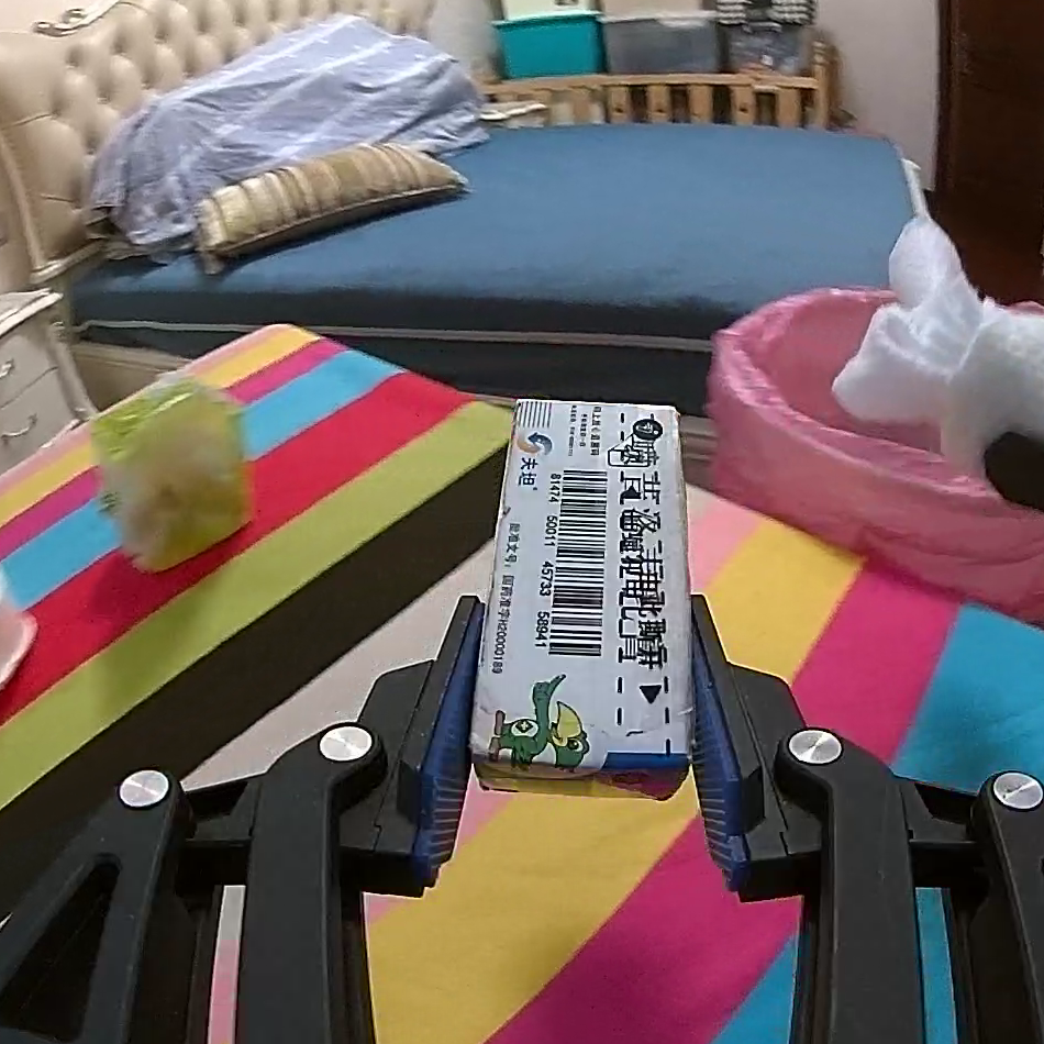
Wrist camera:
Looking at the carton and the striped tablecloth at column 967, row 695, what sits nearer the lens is the carton.
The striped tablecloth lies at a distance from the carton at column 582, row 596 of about 6.4in.
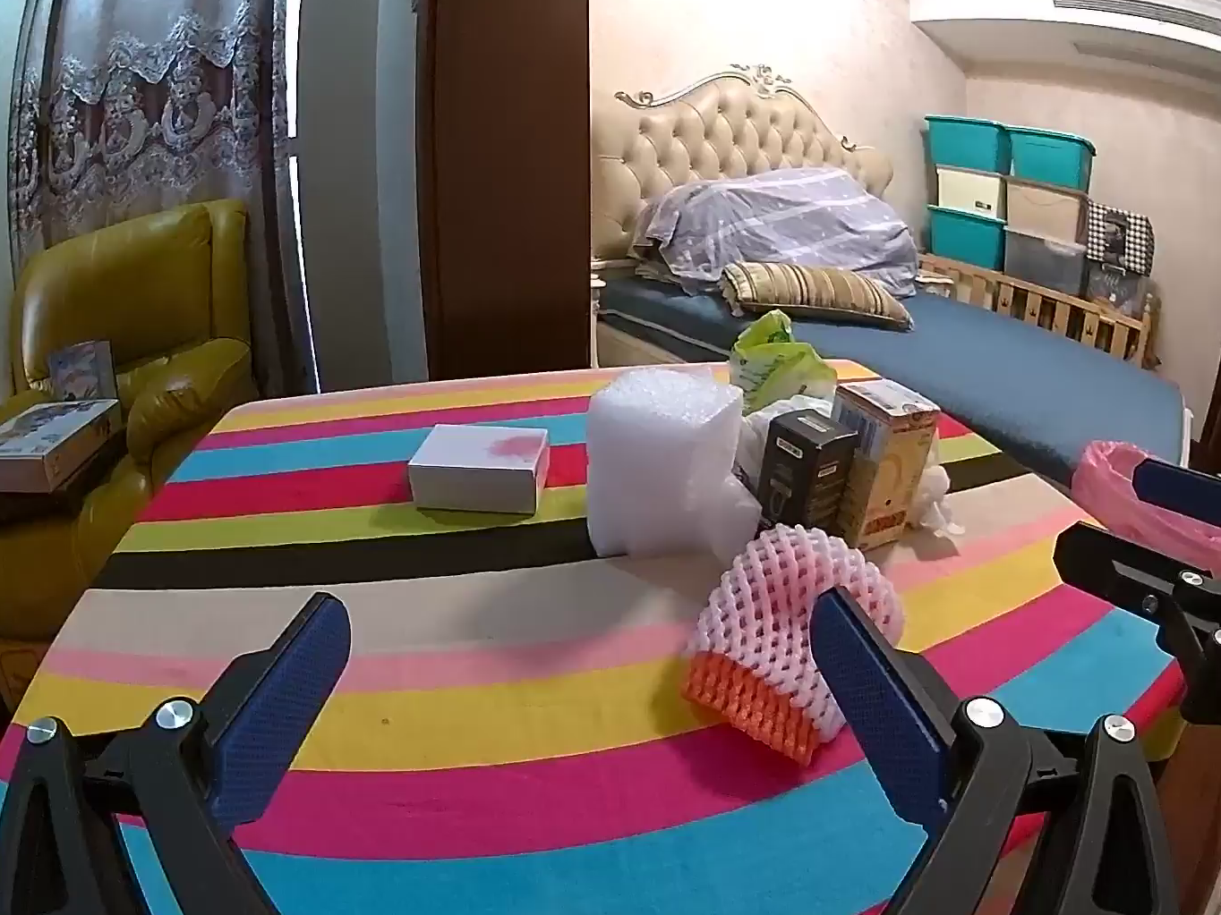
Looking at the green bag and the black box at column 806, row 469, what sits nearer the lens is the black box.
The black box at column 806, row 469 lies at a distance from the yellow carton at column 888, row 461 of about 2.3in.
